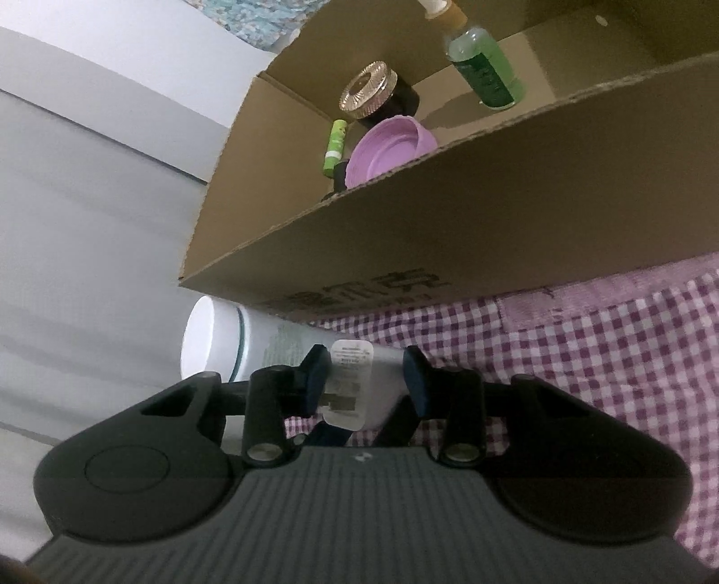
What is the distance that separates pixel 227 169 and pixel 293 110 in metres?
0.099

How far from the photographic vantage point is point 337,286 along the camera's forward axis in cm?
16.0

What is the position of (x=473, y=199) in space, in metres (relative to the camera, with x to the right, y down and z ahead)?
(0.027, -0.020, 0.079)

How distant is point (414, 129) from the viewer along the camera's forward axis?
0.686 ft

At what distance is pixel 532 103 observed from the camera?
16.2 cm

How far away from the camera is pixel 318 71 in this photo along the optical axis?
259 mm

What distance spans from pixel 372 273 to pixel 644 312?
0.112 metres

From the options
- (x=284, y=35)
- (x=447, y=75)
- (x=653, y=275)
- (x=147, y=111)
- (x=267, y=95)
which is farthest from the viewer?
(x=284, y=35)

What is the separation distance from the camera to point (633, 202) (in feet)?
0.217

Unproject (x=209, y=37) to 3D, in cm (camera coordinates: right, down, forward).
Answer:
(-58.6, -90.2, 91.4)

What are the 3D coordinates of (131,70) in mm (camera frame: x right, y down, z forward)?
(-681, -603, 653)

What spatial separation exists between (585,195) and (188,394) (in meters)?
0.113

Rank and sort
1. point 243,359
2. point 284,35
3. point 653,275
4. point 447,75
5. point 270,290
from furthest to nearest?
1. point 284,35
2. point 447,75
3. point 270,290
4. point 243,359
5. point 653,275

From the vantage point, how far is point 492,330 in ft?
0.466

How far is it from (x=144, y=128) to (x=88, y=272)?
0.487 m

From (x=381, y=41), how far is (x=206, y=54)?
3.460 ft

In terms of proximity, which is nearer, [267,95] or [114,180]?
[267,95]

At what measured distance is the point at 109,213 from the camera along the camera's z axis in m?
0.844

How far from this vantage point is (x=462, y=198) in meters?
0.080

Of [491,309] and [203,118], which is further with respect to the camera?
[203,118]

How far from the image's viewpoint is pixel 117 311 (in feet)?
2.740

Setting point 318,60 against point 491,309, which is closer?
point 491,309
